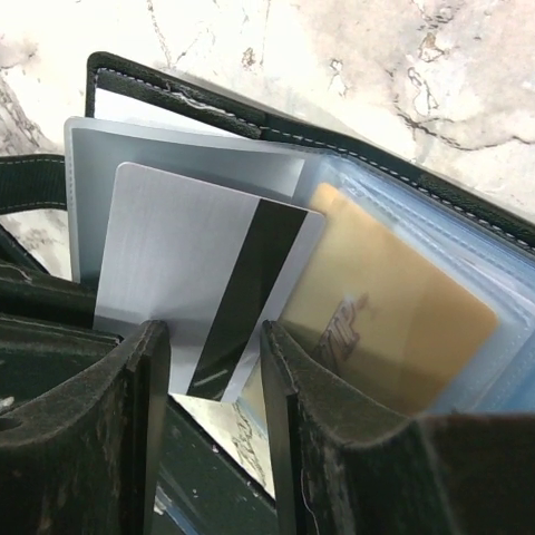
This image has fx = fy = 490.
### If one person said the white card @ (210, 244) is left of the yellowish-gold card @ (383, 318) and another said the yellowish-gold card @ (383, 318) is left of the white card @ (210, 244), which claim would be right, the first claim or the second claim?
The first claim.

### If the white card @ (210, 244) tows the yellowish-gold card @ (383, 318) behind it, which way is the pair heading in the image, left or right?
Left.

